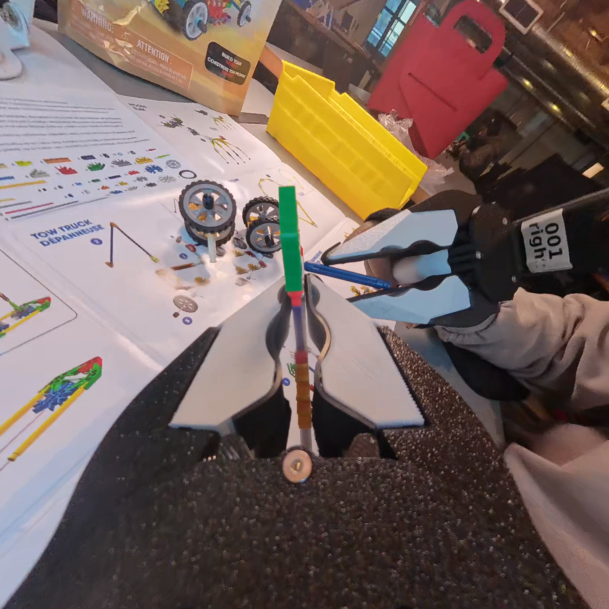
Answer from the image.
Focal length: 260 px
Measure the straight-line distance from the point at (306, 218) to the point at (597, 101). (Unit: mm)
approx. 6936 millimeters
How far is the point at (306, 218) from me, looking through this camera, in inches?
approx. 14.4 inches
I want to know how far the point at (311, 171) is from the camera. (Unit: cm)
approx. 47.2 centimeters
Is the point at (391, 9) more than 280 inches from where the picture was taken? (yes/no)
no
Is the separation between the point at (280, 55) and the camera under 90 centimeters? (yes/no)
yes
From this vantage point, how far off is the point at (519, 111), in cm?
approx. 465.2 centimeters
